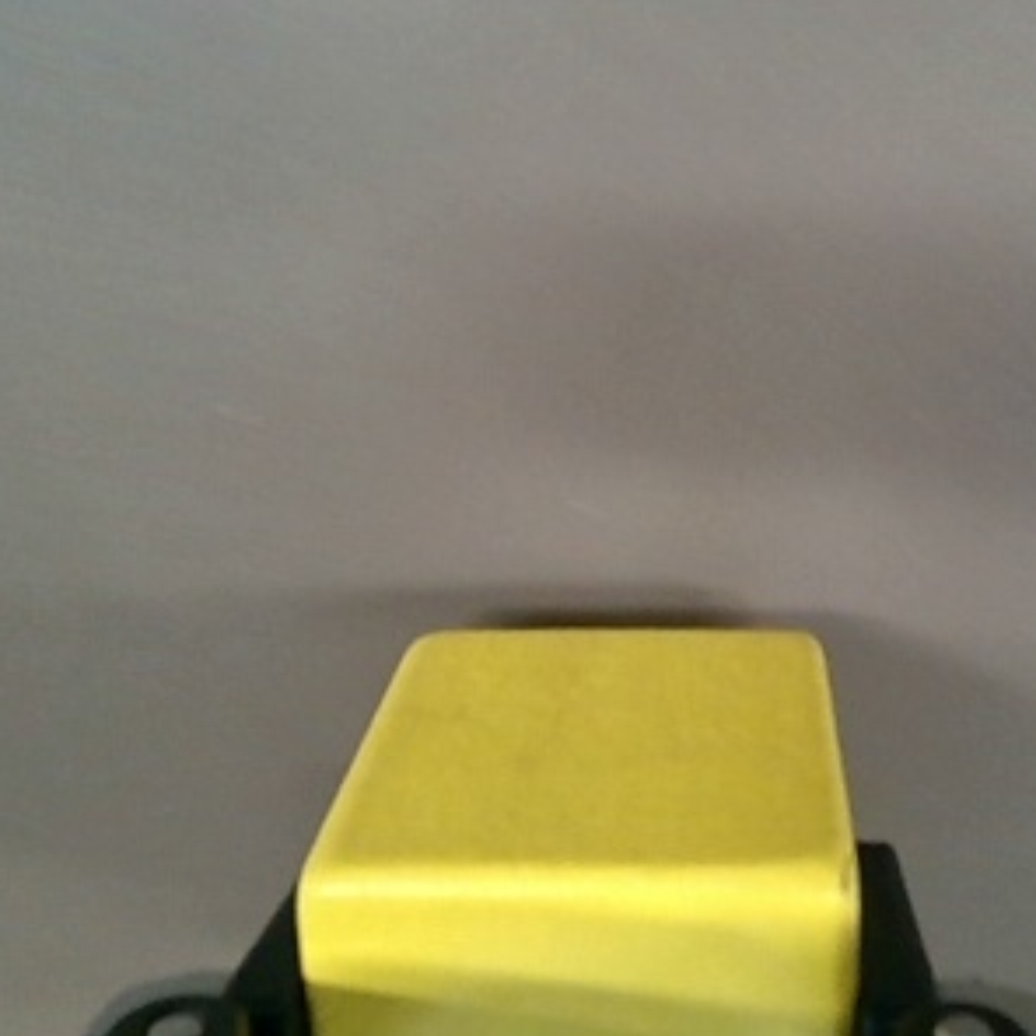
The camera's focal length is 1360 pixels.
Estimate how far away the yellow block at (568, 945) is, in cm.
12.3
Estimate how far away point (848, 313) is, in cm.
16.8
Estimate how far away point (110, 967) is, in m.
0.19
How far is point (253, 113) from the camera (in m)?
0.16
